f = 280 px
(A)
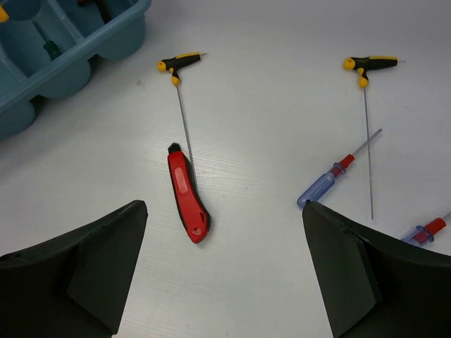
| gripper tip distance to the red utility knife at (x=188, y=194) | 25.2 centimetres. |
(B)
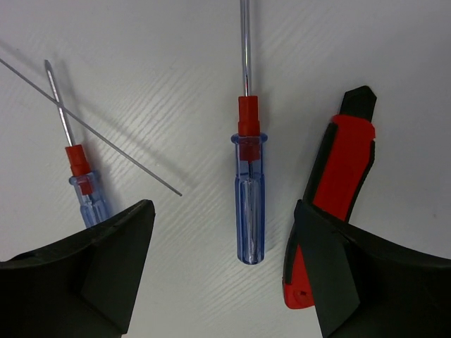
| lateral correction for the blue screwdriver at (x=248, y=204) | Right. |
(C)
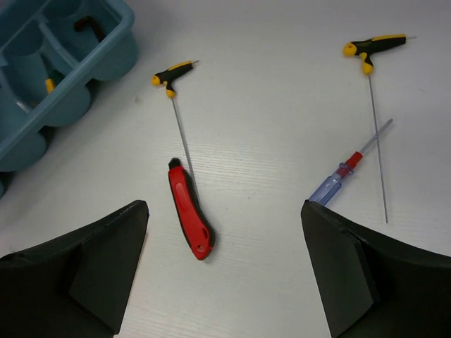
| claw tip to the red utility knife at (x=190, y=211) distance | 24.6 centimetres. |
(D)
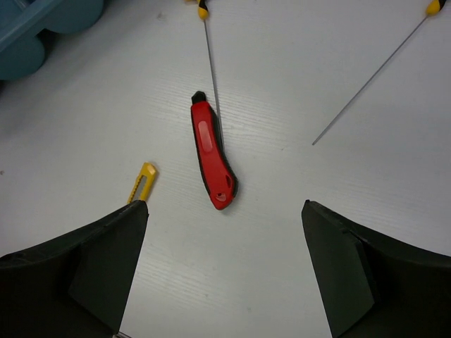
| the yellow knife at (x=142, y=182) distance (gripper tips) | 24.9 centimetres. |
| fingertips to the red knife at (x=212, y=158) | 19.2 centimetres. |
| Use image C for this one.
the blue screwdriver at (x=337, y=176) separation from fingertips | 24.4 centimetres. |
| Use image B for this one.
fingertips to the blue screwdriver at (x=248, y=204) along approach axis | 2.3 centimetres. |
